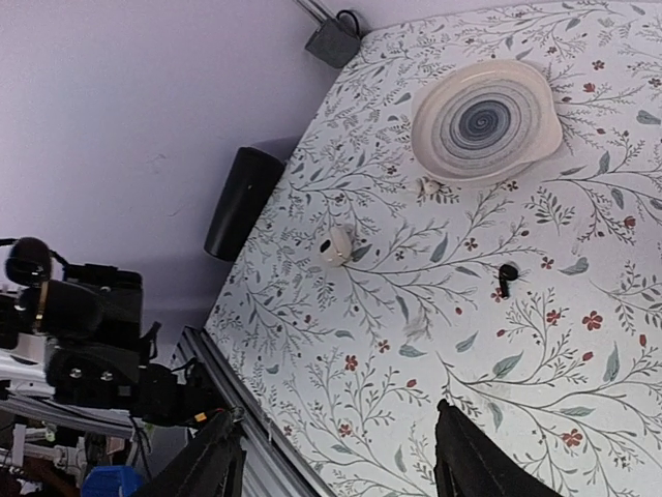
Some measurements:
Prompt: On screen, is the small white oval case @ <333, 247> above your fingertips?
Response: yes

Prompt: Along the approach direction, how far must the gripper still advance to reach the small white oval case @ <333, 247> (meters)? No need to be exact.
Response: 0.34

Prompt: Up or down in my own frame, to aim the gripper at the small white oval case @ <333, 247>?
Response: down

